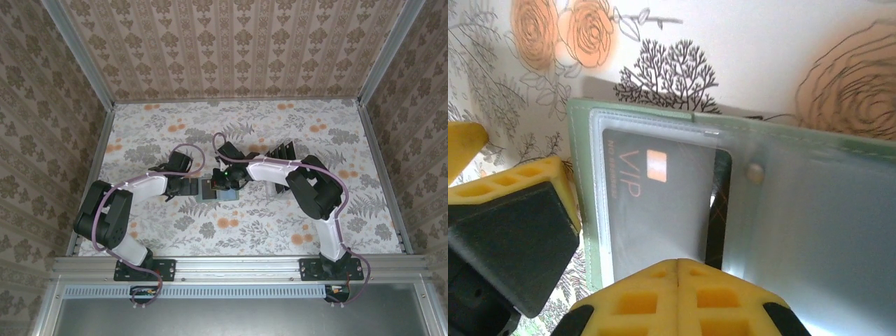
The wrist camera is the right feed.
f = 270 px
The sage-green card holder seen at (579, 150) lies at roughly 5 in from the camera.
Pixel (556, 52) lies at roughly 5 in from the camera.
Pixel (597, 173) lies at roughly 5 in from the camera.
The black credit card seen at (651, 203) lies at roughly 4 in from the camera.
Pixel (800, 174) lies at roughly 3 in from the camera.
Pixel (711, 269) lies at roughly 3 in from the camera.
